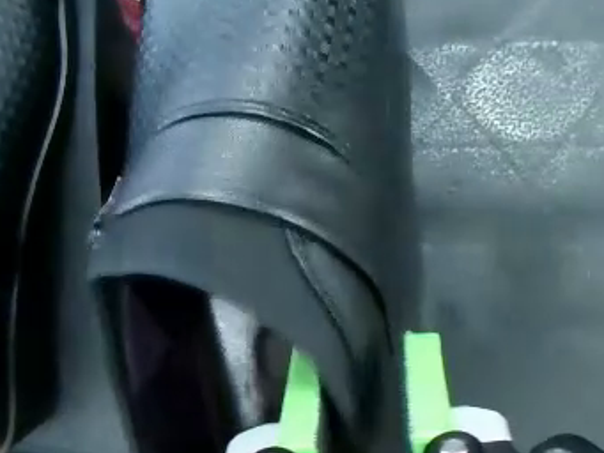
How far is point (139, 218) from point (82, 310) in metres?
0.141

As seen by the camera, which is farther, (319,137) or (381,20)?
(381,20)

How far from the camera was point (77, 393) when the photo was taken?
260mm

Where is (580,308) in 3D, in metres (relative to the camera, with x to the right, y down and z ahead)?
(0.092, 0.028, 0.199)

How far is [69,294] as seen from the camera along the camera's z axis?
254 millimetres

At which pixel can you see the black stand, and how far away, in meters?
(587, 151), 0.192 meters

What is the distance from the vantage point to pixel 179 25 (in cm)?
16.3

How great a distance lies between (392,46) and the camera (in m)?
0.168

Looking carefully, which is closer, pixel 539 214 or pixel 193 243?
pixel 193 243

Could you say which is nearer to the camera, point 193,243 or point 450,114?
point 193,243

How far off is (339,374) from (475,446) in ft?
0.089

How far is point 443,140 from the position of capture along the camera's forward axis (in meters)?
0.205

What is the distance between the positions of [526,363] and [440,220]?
0.189 feet

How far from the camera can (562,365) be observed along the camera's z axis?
0.665ft

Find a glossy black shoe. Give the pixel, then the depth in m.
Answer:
[259, 114], 0.139 m

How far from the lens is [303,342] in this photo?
0.111 metres

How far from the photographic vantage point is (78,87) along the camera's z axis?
0.239m

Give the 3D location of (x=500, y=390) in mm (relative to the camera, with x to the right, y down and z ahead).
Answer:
(67, 57, 210)

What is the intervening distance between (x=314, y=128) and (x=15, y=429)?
19.6 cm
